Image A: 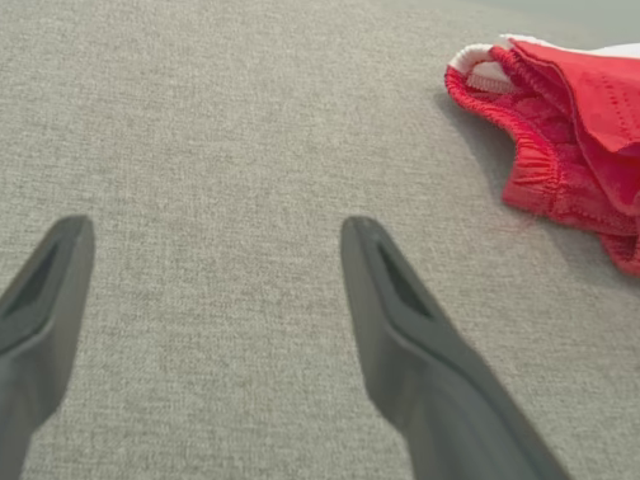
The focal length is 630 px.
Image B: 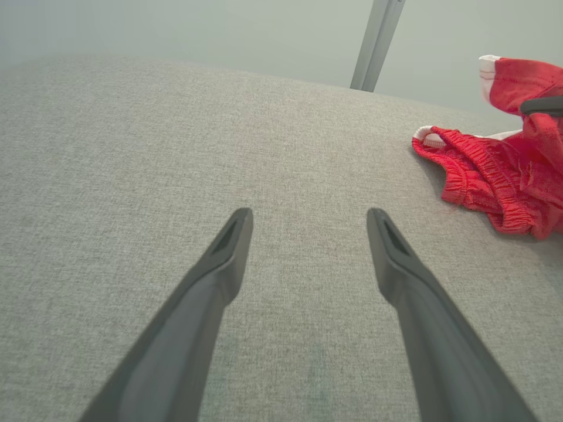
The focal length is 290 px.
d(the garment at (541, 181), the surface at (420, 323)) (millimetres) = 223
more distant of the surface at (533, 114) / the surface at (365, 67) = surface at (365, 67)
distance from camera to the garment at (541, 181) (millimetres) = 202
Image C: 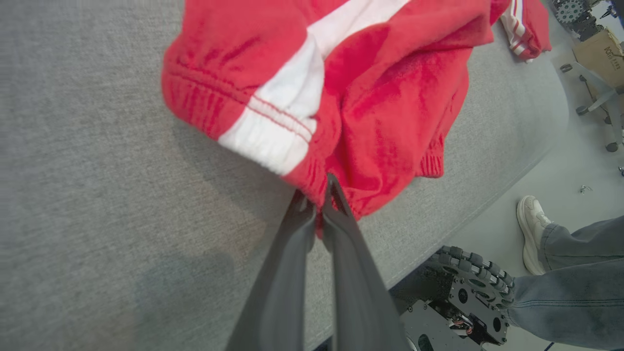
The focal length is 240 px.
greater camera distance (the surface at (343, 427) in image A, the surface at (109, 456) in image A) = surface at (343, 427) in image A
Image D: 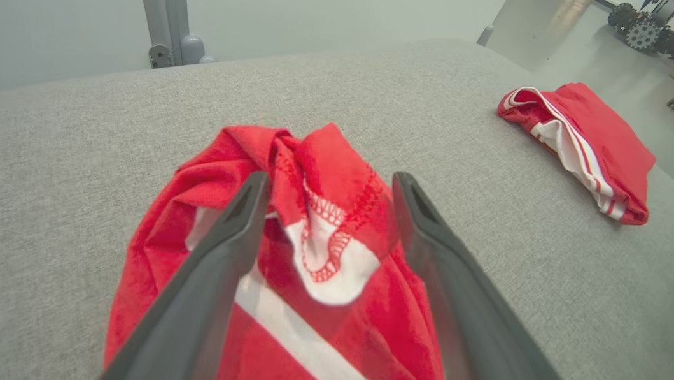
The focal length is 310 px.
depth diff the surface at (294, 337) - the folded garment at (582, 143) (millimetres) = -191
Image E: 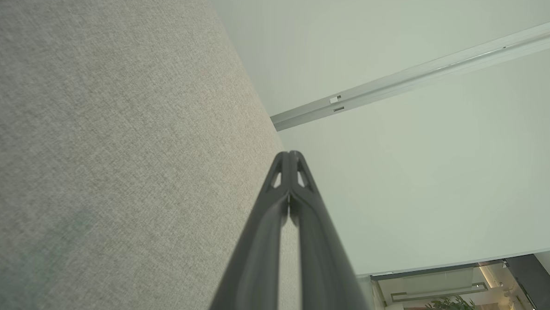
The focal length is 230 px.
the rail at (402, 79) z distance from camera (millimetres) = 651
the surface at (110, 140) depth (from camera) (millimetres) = 152
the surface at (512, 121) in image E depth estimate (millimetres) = 662
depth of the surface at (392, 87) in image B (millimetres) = 729
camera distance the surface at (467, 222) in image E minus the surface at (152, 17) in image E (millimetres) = 691
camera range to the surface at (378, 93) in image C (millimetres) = 120
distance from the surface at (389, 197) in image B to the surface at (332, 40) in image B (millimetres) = 569
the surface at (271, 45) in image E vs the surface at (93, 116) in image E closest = surface at (93, 116) in image E
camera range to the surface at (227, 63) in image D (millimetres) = 333
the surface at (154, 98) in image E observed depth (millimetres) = 190
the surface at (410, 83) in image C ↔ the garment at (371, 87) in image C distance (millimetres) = 27
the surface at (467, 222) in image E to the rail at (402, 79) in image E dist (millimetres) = 704
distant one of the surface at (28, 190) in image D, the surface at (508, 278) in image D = surface at (508, 278) in image D
